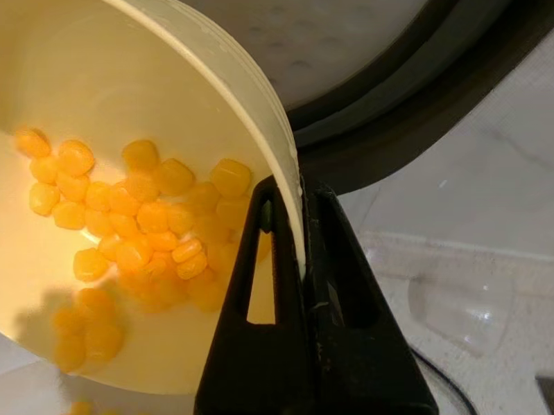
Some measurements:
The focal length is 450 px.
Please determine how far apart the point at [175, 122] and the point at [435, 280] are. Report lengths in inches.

13.2 in

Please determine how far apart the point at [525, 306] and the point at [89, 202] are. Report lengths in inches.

16.9 in

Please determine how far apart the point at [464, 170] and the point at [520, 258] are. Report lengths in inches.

4.8 in

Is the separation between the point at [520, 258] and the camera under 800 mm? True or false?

True

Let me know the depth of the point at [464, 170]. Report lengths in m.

0.383 m

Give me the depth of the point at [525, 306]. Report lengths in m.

0.452 m

